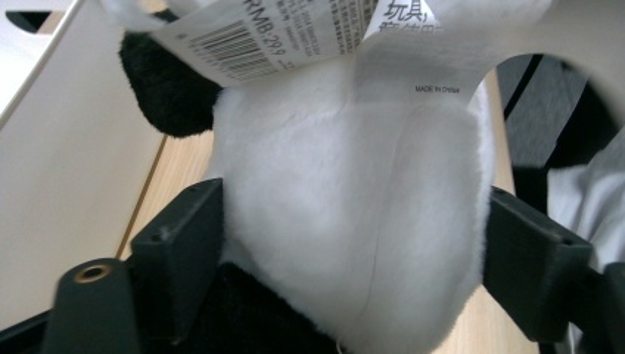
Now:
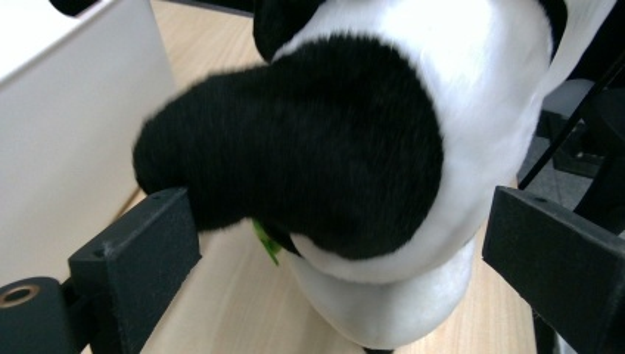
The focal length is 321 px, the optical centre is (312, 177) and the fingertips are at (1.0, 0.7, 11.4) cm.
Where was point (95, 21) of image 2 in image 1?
[54, 48]
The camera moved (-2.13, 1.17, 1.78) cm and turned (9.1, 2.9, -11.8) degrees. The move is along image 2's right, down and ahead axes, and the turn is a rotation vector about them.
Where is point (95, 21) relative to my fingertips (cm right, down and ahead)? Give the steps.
Match in image 1: (54, 48)
Lens distortion: small
With the camera's turn undone = (54, 48) rotated by (-9.1, -2.9, 11.8) degrees = (70, 51)
Parallax in y = 51 - 21 = 30 px
Pixels from centre = 51 - 177 = -126 px
Depth = (focal length * move down - pixels from centre * move ahead) / parallax = (321 * 1.17 - (-126) * 1.78) / 30 = (375.57 - (-224.28)) / 30 = 599.85 / 30 = 20.0 cm
Right of the camera ≈ -13.7 cm
Down from the camera ≈ -9.8 cm
Offset = (right, down, depth) - fingertips = (-13.7, -9.8, 20.0) - (1.0, 0.7, 11.4) = (-14.7, -10.5, 8.6) cm
Is that point where the fingertips would close? no
